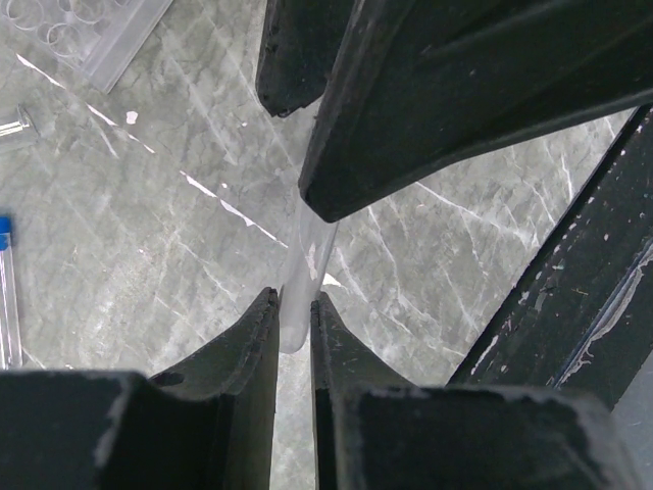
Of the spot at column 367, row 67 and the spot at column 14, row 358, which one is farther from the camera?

spot at column 14, row 358

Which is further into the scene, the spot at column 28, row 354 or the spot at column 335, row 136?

spot at column 28, row 354

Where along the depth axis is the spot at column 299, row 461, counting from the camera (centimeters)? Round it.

28

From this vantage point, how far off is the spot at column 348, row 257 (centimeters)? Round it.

27

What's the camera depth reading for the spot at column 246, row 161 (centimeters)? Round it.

25

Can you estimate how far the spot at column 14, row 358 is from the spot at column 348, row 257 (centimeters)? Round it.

19

